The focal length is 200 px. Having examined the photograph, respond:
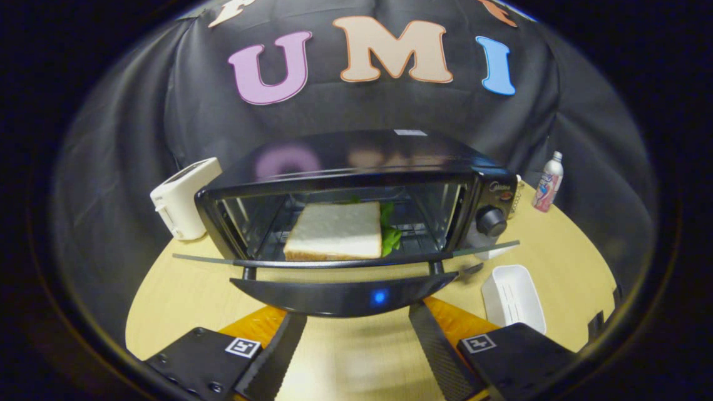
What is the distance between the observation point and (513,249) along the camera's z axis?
297 mm

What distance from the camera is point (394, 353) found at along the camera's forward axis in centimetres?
16.4

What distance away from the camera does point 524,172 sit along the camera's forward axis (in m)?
0.689

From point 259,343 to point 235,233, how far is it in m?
0.168

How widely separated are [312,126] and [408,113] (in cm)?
30.3

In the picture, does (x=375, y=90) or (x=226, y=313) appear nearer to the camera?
(x=226, y=313)

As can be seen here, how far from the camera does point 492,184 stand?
158 mm

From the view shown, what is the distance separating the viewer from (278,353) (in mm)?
64

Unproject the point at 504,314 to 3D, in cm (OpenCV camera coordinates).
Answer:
(17.7, 15.0, 15.7)

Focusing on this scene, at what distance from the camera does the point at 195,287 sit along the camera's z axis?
0.243m

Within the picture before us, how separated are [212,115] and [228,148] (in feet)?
0.531

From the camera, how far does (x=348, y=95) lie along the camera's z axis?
0.545 m

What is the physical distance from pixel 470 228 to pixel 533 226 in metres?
0.346

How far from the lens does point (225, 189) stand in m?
0.160

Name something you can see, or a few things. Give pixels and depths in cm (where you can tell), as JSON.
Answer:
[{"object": "small bottle", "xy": [549, 182]}, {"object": "white ribbed plastic tray", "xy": [513, 297], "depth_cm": 19.7}, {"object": "pale wood-grain table", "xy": [355, 370]}, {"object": "sandwich", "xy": [337, 233], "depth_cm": 21.8}, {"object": "white slot toaster", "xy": [183, 198]}, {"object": "round control knob", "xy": [491, 221], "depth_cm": 16.8}]

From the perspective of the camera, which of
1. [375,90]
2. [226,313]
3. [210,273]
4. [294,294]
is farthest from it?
[375,90]

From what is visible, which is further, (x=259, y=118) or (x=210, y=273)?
(x=259, y=118)

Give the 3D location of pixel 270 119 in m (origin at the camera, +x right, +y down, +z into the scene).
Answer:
(-0.273, -0.301, 0.570)
